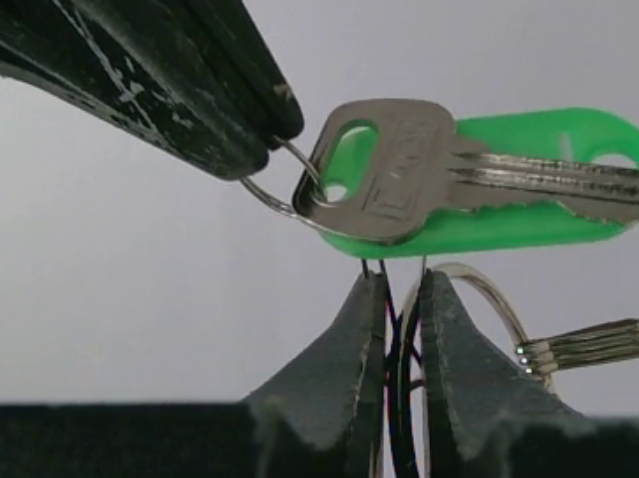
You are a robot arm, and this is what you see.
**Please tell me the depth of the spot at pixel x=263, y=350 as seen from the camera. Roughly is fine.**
0.76 metres.

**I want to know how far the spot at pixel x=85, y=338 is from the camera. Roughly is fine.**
0.81 metres.

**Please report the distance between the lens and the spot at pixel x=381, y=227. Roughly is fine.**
0.09 metres.

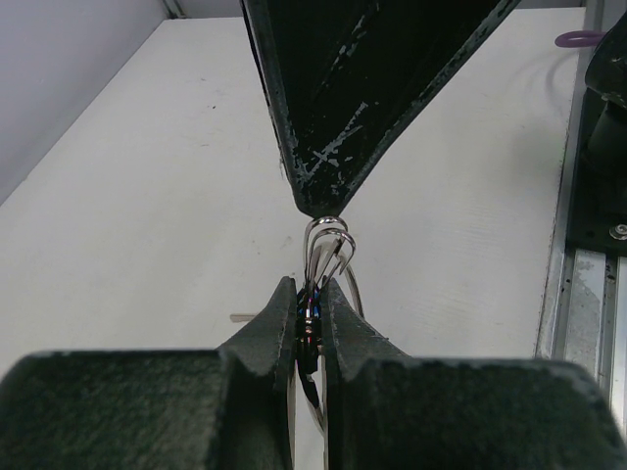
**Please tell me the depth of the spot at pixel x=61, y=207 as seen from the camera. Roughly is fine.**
0.52 metres.

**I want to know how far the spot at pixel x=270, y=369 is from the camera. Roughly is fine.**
0.07 metres.

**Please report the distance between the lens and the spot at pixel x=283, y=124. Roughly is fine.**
0.10 metres.

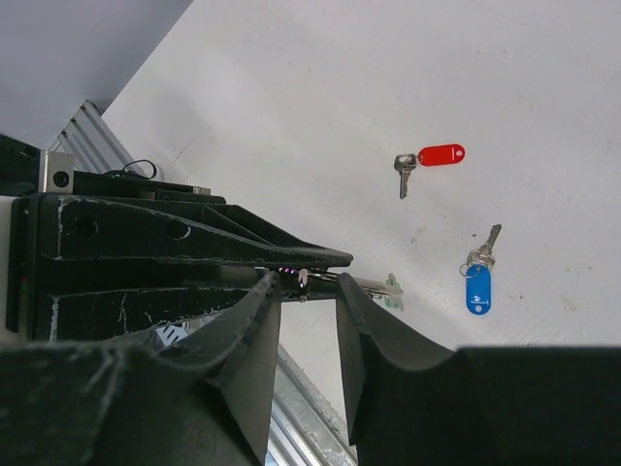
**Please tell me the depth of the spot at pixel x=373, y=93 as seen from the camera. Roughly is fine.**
0.46 metres.

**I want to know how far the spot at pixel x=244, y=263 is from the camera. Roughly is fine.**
0.16 metres.

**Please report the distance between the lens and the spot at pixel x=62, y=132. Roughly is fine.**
0.69 metres.

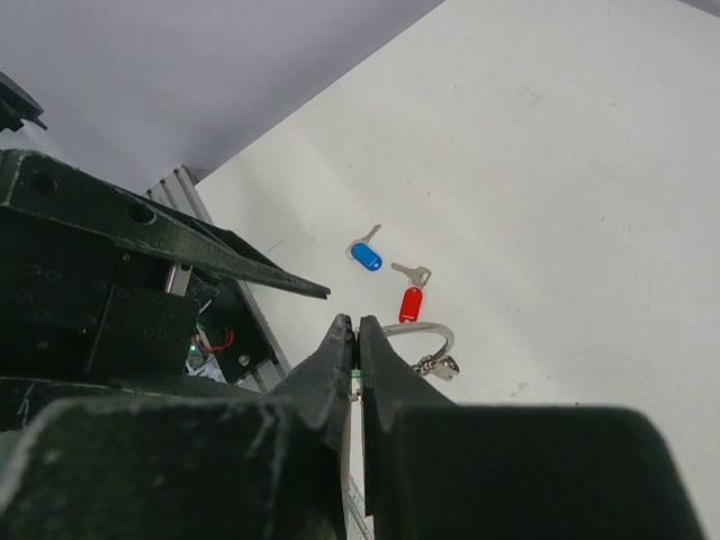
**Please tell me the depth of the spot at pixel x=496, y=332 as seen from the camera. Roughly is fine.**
0.48 metres.

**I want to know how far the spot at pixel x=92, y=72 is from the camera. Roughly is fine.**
0.59 metres.

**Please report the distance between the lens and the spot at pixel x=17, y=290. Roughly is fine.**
0.16 metres.

